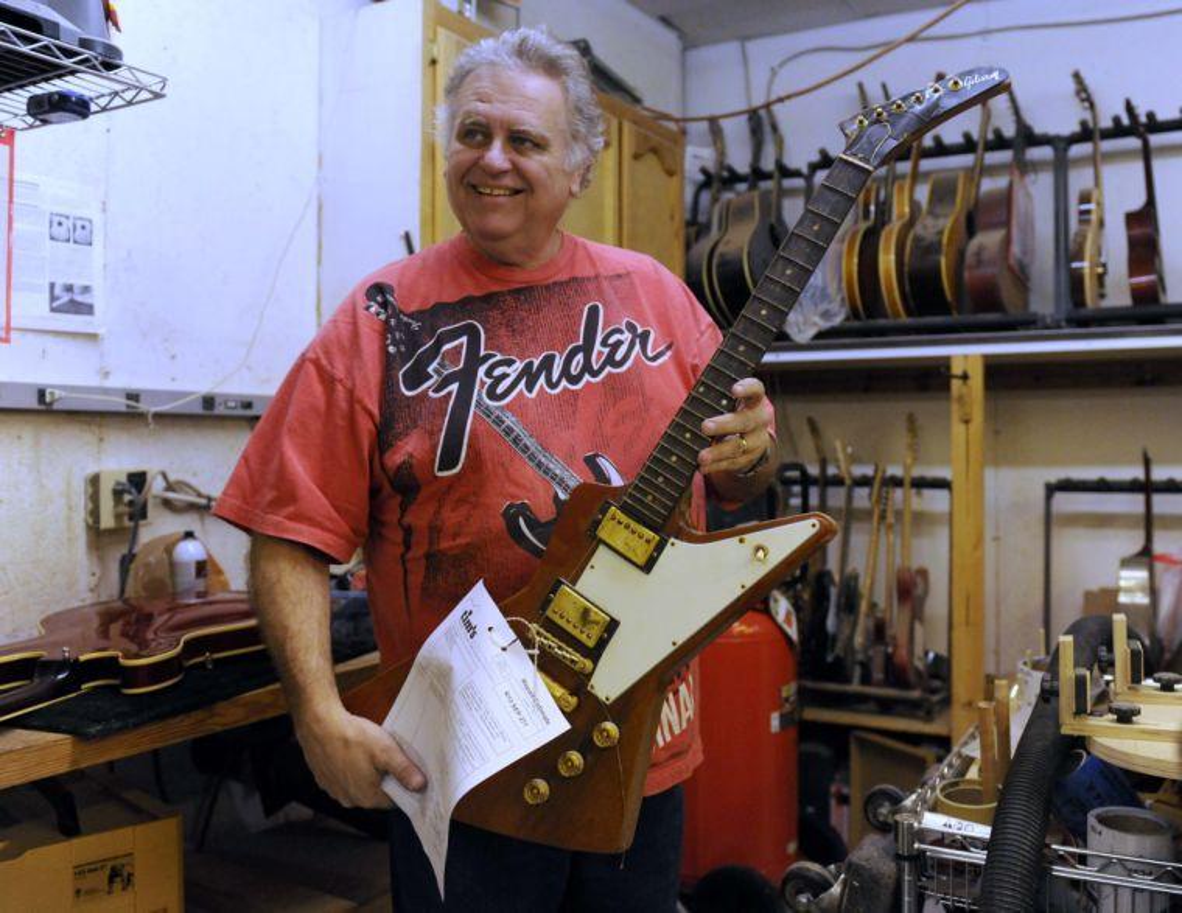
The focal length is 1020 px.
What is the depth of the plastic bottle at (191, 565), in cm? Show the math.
Edges: (189, 530), (189, 600)
Physical size ≈ 13.0 cm
Size in the image = 600 − 530 = 70 px
Depth = focal length × physical size ÷ size in the image = 1020 × 13.0 ÷ 70 = 189.4 cm
